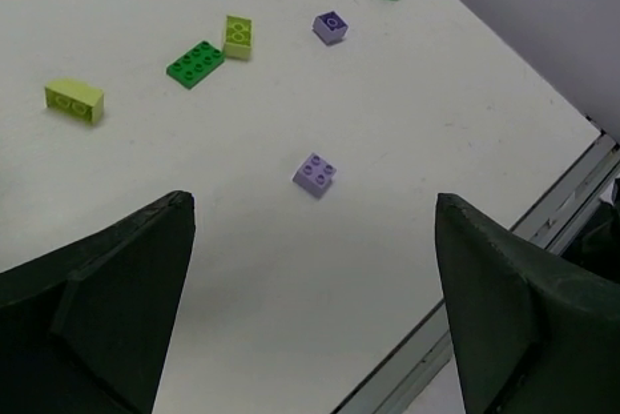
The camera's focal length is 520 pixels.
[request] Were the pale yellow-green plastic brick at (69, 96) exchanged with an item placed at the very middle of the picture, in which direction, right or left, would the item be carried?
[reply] Left
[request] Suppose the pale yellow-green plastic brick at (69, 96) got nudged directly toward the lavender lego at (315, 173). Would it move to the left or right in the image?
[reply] Right
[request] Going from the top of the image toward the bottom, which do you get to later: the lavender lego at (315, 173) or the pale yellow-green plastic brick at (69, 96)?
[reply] The lavender lego
